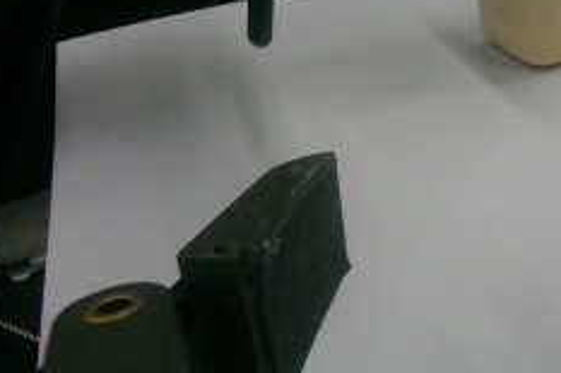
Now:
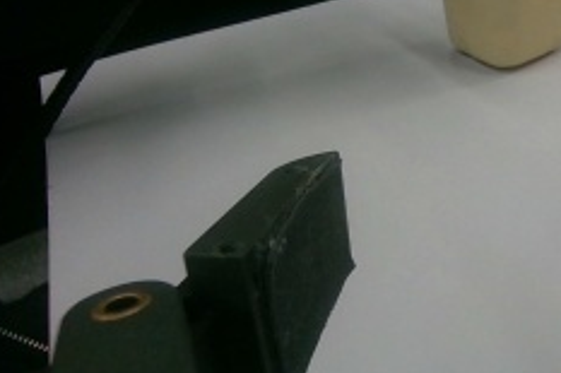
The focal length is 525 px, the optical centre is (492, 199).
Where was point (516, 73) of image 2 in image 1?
[551, 72]
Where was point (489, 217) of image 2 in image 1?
[513, 241]
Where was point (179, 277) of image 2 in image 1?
[172, 279]
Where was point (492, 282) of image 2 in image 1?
[512, 320]
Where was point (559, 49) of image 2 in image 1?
out of view
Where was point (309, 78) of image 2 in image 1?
[330, 63]
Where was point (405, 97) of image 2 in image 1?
[430, 92]
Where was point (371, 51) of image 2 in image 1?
[398, 37]
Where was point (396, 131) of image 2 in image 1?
[417, 131]
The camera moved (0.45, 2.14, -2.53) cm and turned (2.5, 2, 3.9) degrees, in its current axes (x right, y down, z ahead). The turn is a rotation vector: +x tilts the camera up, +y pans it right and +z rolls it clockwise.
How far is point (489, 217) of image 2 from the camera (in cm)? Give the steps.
In image 1: (513, 241)
Lens distortion: small
Corrected for the turn = (513, 241) rotated by (-2.5, -2, -3.9) degrees = (498, 263)
Shift in y = 263 − 217 = 46 px
Pixels from centre = 263 − 199 = 64 px
Depth = (focal length × move down − pixels from centre × move ahead) / shift = (525 × 2.14 − 64 × (-2.53)) / 46 = (1123.5 − (-161.92)) / 46 = 1285.42 / 46 = 27.9 cm
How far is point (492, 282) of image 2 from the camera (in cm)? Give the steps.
In image 1: (512, 320)
Lens distortion: small
Corrected for the turn = (512, 320) rotated by (-2.5, -2, -3.9) degrees = (503, 343)
Shift in y = 343 − 282 = 61 px
Pixels from centre = 343 − 199 = 144 px
Depth = (focal length × move down − pixels from centre × move ahead) / shift = (525 × 2.14 − 144 × (-2.53)) / 61 = (1123.5 − (-364.32)) / 61 = 1487.82 / 61 = 24.4 cm
